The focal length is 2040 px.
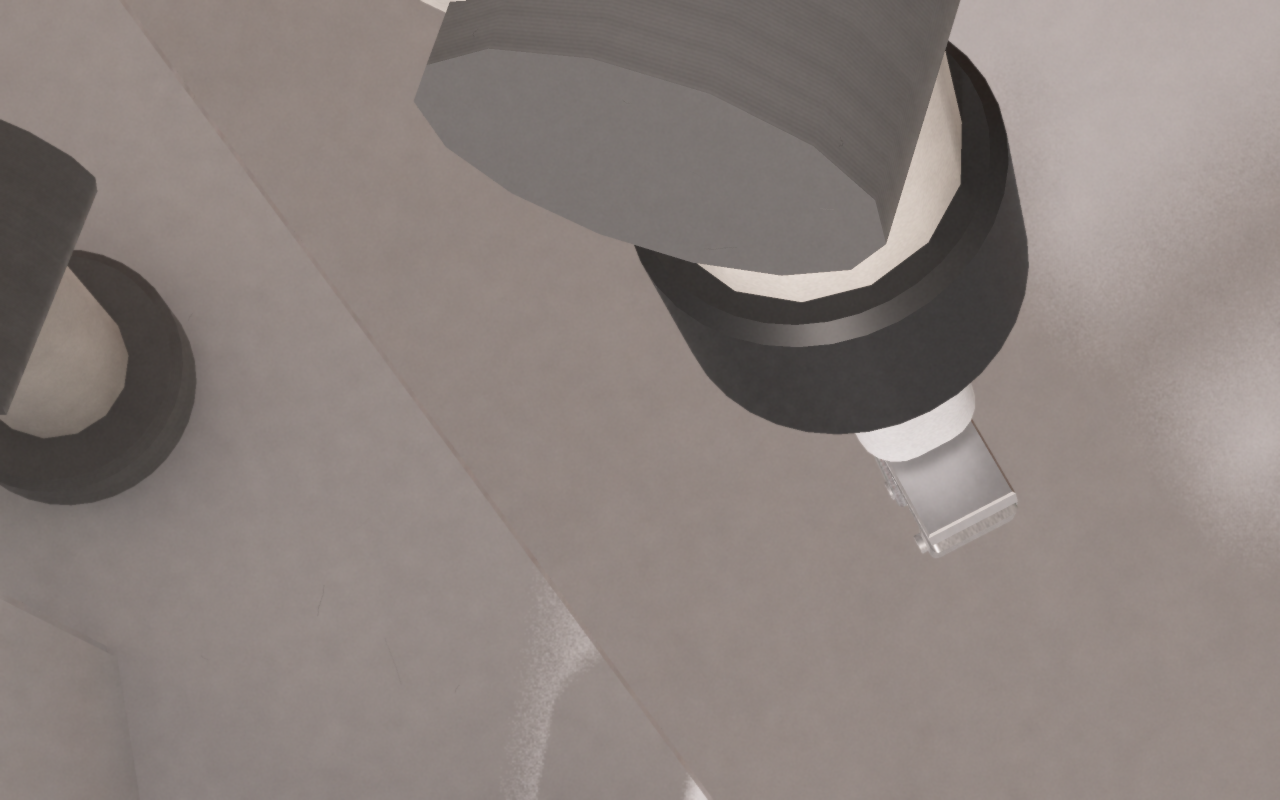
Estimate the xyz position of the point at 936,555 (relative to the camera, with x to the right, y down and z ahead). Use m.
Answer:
(0.066, 0.035, 0.456)

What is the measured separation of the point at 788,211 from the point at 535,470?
1250mm

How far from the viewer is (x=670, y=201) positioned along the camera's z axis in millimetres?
318

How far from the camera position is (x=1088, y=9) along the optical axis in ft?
5.405

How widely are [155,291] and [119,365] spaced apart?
0.038 metres

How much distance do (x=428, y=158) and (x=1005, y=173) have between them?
1268mm

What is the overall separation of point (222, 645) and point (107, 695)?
5.2 cm

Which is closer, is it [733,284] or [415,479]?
[733,284]

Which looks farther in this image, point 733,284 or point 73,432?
point 73,432

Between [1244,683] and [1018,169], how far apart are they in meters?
0.432

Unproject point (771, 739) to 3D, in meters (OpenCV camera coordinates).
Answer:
(0.097, 0.250, 1.503)

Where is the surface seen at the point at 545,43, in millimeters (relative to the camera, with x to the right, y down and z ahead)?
(-13, -49, 278)

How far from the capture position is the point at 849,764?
150.0 cm

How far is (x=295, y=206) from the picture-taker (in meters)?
1.597

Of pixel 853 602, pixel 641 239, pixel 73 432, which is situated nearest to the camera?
pixel 641 239

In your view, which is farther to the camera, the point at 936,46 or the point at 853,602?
the point at 853,602

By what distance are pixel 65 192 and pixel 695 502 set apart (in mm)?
933

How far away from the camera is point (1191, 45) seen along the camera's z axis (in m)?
1.641

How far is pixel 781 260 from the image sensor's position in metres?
0.328

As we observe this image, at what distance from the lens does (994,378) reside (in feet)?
5.158

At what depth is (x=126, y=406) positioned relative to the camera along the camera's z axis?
2.590ft

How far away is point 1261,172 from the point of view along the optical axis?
1616 mm

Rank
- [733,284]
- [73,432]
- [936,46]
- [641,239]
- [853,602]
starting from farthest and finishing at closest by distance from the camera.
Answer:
[853,602]
[73,432]
[733,284]
[641,239]
[936,46]
